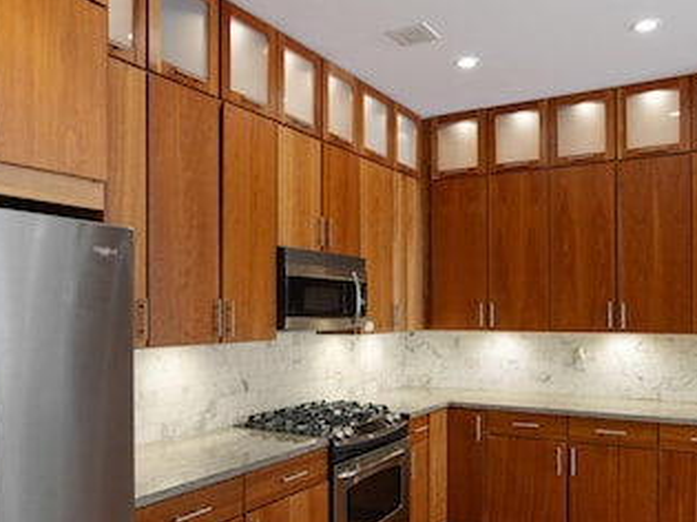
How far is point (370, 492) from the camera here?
3.25 metres

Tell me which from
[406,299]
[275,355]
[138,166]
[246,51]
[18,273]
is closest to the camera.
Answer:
[18,273]

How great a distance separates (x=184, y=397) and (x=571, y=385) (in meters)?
2.72

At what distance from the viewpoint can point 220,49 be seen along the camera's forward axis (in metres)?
2.95

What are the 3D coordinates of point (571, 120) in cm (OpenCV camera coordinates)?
(148, -91, 420)

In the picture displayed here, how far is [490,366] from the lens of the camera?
15.7ft

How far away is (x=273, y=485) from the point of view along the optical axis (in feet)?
8.70

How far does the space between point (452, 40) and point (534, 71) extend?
0.70 m

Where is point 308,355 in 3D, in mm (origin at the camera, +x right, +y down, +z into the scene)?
(-235, 589, 3948)

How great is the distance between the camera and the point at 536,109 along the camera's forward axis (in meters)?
4.34

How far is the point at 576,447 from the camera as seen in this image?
378 cm

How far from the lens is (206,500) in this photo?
2340 mm

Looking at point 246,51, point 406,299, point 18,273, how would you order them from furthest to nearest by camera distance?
point 406,299
point 246,51
point 18,273

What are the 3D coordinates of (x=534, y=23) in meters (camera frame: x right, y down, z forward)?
(0.90, -1.14, 3.13)

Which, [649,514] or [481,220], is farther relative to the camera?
[481,220]

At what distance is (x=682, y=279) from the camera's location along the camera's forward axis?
12.3 ft

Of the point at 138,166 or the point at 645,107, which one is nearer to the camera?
the point at 138,166

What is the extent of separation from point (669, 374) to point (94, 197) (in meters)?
3.69

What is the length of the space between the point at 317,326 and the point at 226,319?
0.63 m

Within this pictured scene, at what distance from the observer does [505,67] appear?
147 inches

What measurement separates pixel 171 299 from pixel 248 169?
0.78 m

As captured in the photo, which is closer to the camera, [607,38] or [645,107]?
[607,38]

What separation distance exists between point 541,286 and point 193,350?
2325 mm
